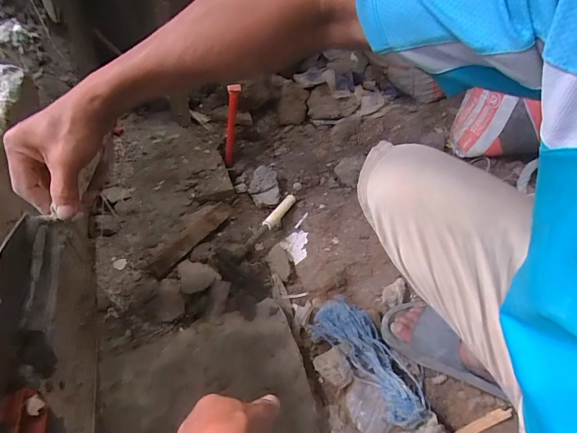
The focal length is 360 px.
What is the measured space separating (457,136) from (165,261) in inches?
32.45

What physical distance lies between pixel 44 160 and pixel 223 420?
30.7 cm

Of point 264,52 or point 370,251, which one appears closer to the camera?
point 264,52

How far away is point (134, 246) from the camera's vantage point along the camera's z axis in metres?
0.800

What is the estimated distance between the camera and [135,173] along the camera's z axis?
2.950ft

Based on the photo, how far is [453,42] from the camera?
10.45 inches

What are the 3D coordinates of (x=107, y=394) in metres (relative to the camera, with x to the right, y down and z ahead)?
(-0.313, 0.308, 0.619)

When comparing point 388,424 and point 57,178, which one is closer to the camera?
point 57,178

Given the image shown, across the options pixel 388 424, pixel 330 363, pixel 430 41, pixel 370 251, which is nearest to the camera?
pixel 430 41

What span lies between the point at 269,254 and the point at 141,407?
397 mm

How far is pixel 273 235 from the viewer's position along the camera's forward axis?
3.015 ft

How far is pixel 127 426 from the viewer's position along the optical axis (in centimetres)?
58.4

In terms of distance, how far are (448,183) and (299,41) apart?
237 mm

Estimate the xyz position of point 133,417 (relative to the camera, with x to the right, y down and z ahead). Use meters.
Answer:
(-0.255, 0.329, 0.590)

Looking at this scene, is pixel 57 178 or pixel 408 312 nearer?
pixel 57 178

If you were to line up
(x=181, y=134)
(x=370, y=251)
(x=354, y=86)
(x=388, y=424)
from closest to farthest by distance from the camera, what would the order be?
(x=388, y=424), (x=370, y=251), (x=181, y=134), (x=354, y=86)

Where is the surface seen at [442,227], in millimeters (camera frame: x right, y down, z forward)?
(178, 12, 421)

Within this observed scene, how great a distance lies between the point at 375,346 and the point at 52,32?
84.6 centimetres

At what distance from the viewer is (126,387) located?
0.622 meters

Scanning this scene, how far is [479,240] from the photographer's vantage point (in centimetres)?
41.6

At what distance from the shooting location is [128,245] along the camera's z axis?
800mm

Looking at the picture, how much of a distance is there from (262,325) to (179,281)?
0.208 metres

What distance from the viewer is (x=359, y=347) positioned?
27.07 inches
